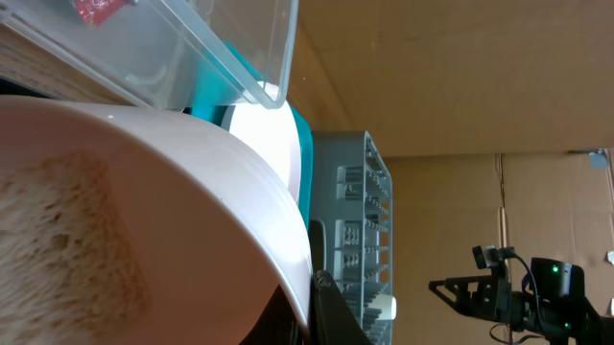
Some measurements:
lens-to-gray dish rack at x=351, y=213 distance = 53.8 cm
